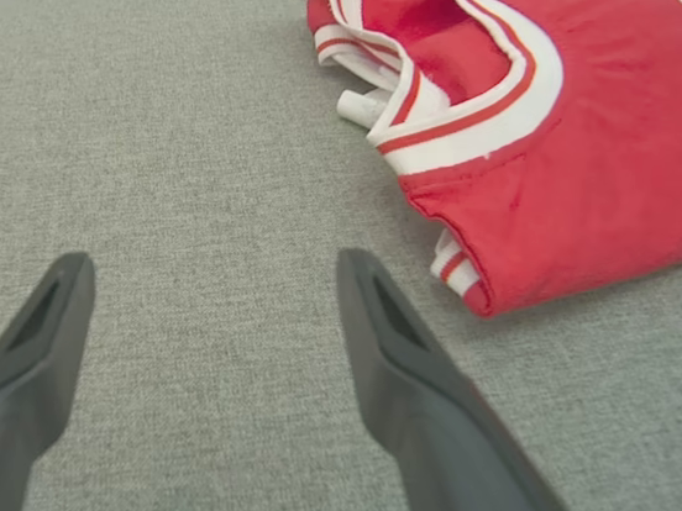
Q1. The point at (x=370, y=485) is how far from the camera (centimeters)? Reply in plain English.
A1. The depth of the point at (x=370, y=485) is 15.5 cm.

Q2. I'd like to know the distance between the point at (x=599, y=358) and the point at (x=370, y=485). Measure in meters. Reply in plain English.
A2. As the crow flies, the point at (x=599, y=358) to the point at (x=370, y=485) is 0.077 m.

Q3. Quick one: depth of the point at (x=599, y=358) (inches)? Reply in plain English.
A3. The point at (x=599, y=358) lies at roughly 7.4 in from the camera.

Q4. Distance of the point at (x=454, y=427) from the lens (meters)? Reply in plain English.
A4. Relative to the camera, the point at (x=454, y=427) sits at a depth of 0.081 m.

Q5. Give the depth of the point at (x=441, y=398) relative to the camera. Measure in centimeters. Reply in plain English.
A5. The point at (x=441, y=398) is at a depth of 8.4 cm.

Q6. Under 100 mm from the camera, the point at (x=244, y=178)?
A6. Nope.

